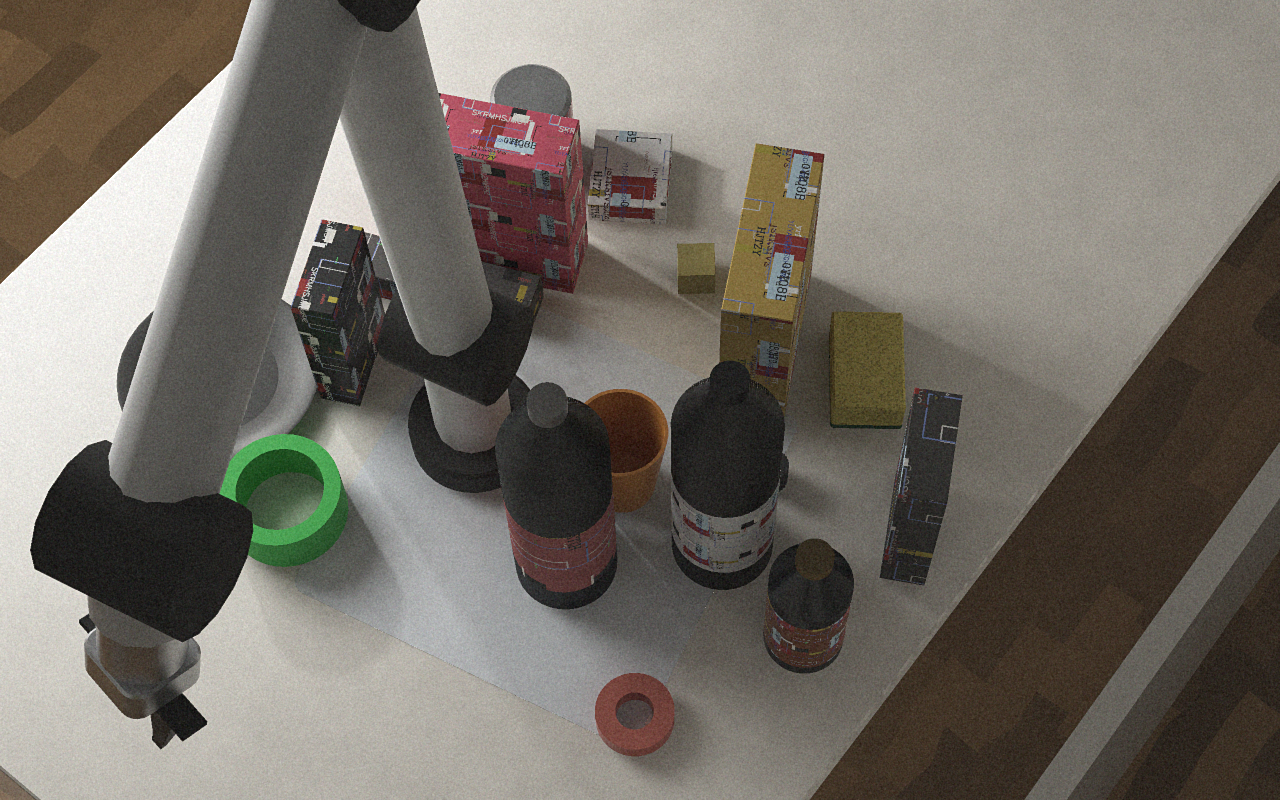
width (the sponge at (867, 370)): 0.2 ft
distant one of the roll of tape at (286, 460), the bottle at (558, 497): the roll of tape
length of the sponge at (867, 370): 0.3 ft
